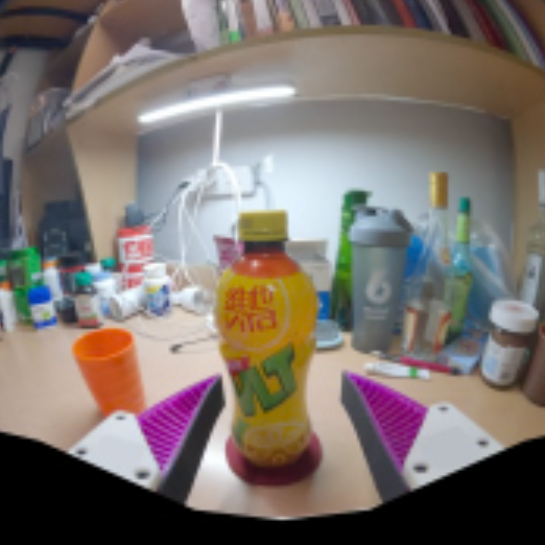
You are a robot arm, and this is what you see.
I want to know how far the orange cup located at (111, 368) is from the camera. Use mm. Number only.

216

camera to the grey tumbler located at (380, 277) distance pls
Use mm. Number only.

364

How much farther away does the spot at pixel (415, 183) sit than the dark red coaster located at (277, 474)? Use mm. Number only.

395

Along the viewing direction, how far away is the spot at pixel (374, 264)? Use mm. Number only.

363

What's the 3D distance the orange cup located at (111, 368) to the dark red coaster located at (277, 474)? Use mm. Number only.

179

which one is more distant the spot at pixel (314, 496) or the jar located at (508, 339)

jar located at (508, 339)

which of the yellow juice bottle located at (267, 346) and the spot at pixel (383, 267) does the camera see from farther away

spot at pixel (383, 267)

